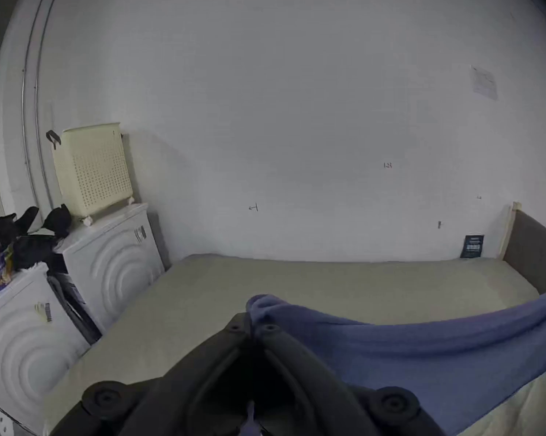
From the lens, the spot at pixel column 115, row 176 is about 90.6 centimeters away.
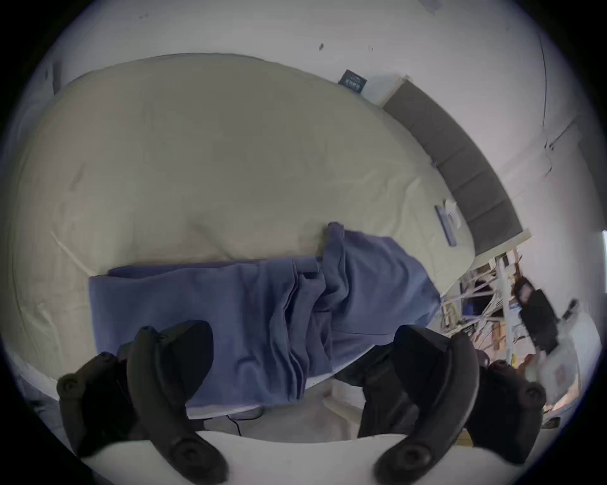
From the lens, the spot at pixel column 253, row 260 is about 19.4 centimeters away.
